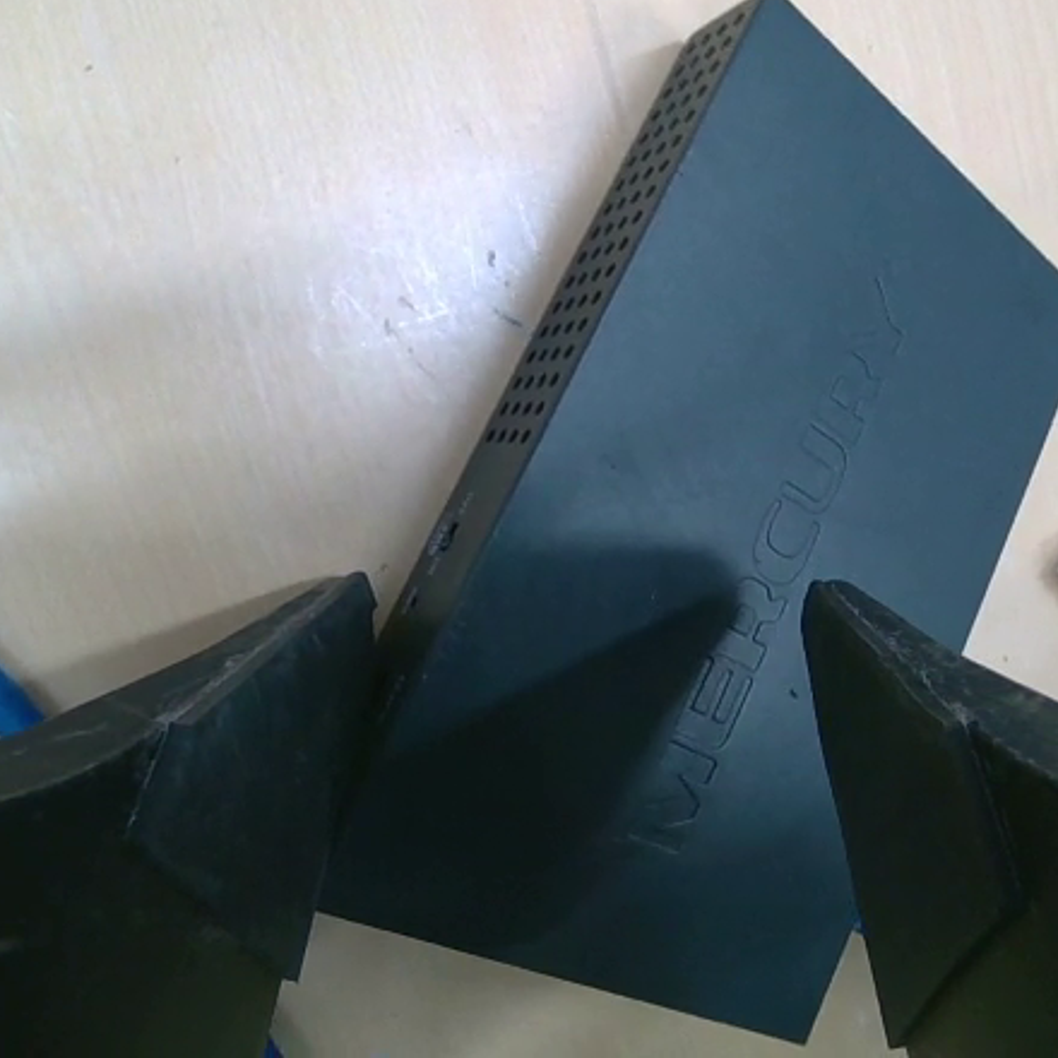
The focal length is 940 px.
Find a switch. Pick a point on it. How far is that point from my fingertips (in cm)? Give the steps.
Where the fingertips would meet: pixel (590, 597), depth ≈ 14.9 cm
Switch: pixel (765, 434), depth ≈ 15.5 cm
Forward = object depth − fingertip depth = 15.5 − 14.9 = 0.6 cm
Right of the fingertips ≈ 2.9 cm
Down from the fingertips ≈ -2.6 cm
Distance = √(forward² + right² + down²) = √(0.6² + 2.9² + (-2.6)²) = 3.9 cm
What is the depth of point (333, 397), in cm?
14.7
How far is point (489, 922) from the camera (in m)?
0.138
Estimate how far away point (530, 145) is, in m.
0.161
